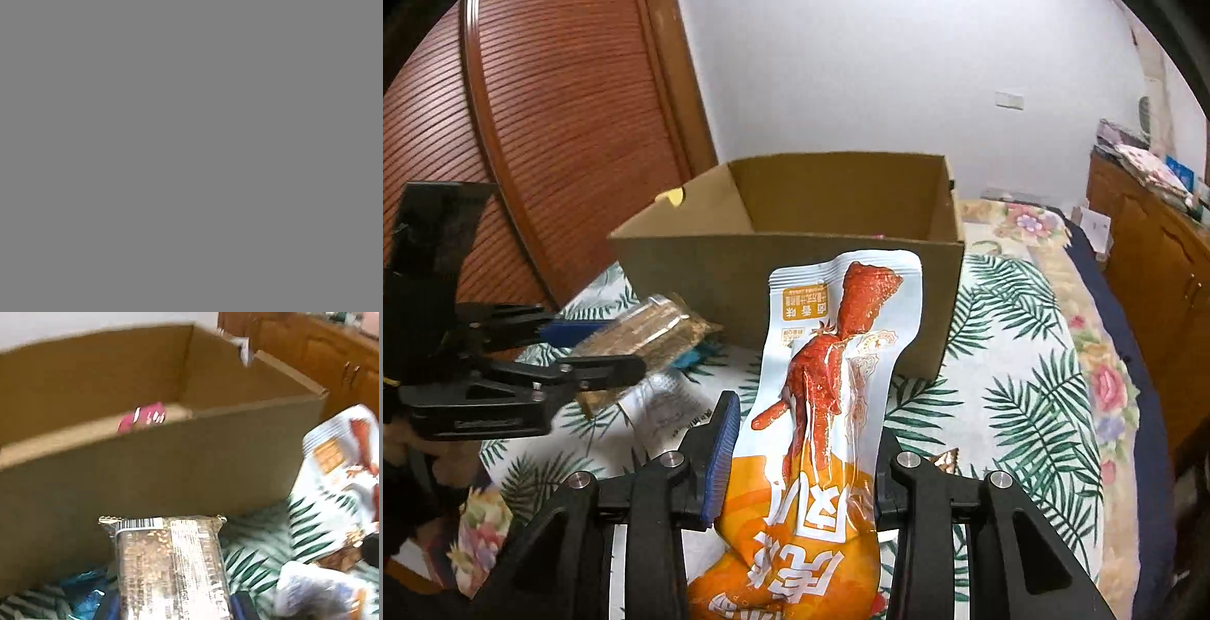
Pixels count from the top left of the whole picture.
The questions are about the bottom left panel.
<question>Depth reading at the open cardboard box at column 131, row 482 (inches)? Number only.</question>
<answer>7.5</answer>
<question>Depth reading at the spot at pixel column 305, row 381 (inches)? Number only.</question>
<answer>10.3</answer>
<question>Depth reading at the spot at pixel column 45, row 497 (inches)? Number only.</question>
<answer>6.5</answer>
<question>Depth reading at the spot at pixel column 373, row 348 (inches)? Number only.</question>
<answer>44.9</answer>
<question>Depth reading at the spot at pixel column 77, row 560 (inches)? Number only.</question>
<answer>8.5</answer>
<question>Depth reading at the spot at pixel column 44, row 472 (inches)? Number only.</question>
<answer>6.1</answer>
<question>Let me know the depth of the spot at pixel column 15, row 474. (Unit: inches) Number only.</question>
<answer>5.7</answer>
